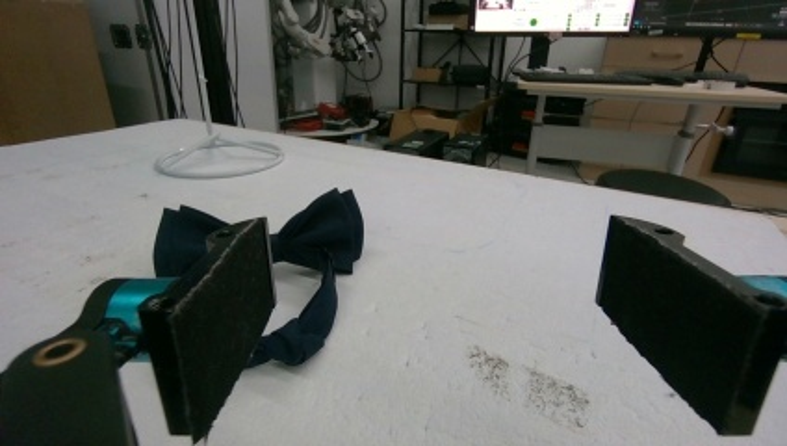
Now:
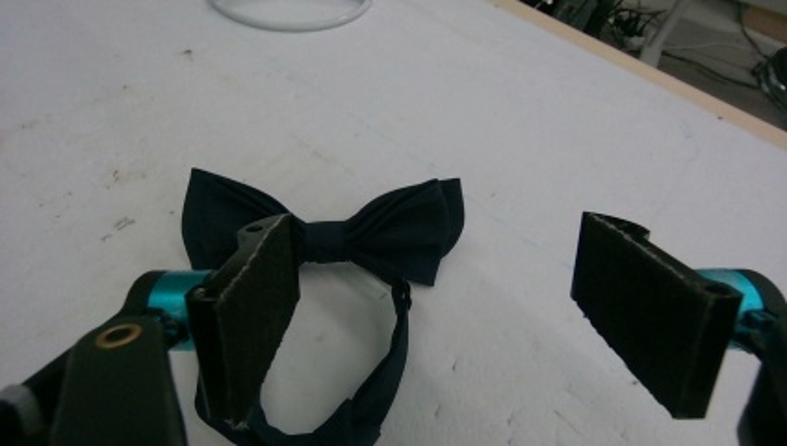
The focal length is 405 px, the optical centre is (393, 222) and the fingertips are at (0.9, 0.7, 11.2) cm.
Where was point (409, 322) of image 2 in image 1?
[336, 281]
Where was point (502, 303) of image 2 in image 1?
[406, 274]
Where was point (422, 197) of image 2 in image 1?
[328, 199]
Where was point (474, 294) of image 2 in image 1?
[384, 273]
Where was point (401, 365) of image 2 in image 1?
[334, 302]
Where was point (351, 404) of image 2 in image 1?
[297, 320]
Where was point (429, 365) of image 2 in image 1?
[357, 309]
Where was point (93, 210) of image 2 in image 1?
[69, 278]
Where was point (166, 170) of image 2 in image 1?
[131, 250]
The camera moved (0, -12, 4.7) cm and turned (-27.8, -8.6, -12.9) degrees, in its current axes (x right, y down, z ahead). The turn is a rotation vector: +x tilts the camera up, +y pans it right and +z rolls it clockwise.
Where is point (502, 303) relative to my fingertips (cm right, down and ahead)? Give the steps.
Match in image 1: (406, 274)
Lens distortion: small
Without the rotation = (406, 274) rotated by (27.8, 8.6, 12.9) degrees = (481, 81)
Shift in y = 81 - 303 = -222 px
Pixels from centre = 81 - 222 = -141 px
Depth = (focal length * move down - pixels from centre * move ahead) / shift = (405 * (-12) - (-141) * 4.7) / (-222) = (-4860 - (-662.7)) / (-222) = -4197.3 / (-222) = 18.9 cm
Right of the camera = (x - centre x) * depth / focal length = (502 - 393) * 18.9 / 405 = 5.1 cm
Down from the camera = (y - centre y) * depth / focal length = (303 - 222) * 18.9 / 405 = 3.8 cm
From the fingertips = (right, down, depth) - fingertips = (5.1, 3.8, 18.9) - (0.9, 0.7, 11.2) = (4.2, 3.1, 7.7) cm
Between the fingers? no
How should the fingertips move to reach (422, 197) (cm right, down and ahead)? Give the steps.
Match in image 1: (328, 199)
Lens distortion: small
Without the rotation = (328, 199) rotated by (27.8, 8.6, 12.9) degrees = (417, -29)
Shift in y = -29 - 197 = -226 px
Pixels from centre = -29 - 222 = -251 px
Depth = (focal length * move down - pixels from centre * move ahead) / shift = (405 * (-12) - (-251) * 4.7) / (-226) = (-4860 - (-1179.7)) / (-226) = -3680.3 / (-226) = 16.3 cm
Right of the camera = (x - centre x) * depth / focal length = (422 - 393) * 16.3 / 405 = 1.2 cm
Down from the camera = (y - centre y) * depth / focal length = (197 - 222) * 16.3 / 405 = -1.0 cm
From the fingertips = (right, down, depth) - fingertips = (1.2, -1.0, 16.3) - (0.9, 0.7, 11.2) = (0.3, -1.7, 5.1) cm
Between the fingers? no
